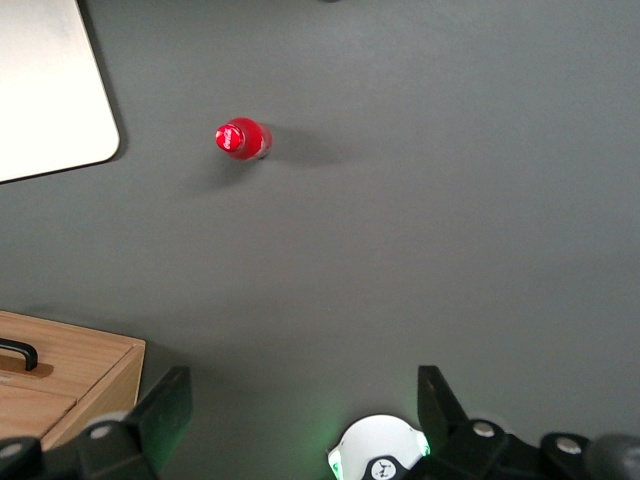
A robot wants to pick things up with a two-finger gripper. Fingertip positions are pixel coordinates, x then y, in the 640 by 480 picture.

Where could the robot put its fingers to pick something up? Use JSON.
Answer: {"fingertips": [[238, 165], [244, 116]]}

